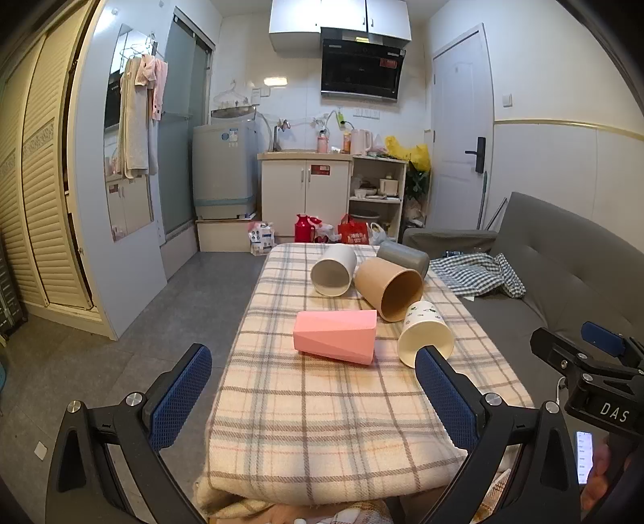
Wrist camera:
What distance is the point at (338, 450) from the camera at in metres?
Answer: 0.19 metres
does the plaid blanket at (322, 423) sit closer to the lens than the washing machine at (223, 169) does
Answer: yes
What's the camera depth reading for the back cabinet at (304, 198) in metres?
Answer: 1.90 metres
